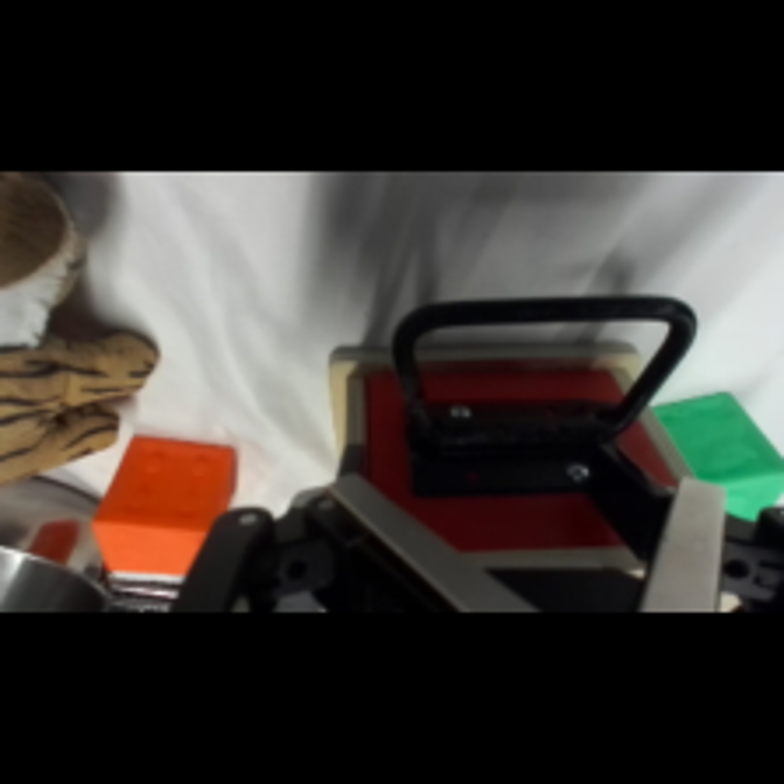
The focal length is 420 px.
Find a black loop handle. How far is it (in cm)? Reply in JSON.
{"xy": [680, 320], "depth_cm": 13.6}
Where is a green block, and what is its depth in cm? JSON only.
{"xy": [719, 442], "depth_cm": 21.8}
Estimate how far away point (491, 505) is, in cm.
14.3
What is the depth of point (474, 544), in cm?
13.5
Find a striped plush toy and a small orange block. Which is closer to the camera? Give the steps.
Striped plush toy: at (54, 386), depth ≈ 15.3 cm
Small orange block: at (166, 498), depth ≈ 21.7 cm
Compare the depths: 15.3 < 21.7
Closer to the camera: striped plush toy
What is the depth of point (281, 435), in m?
0.235
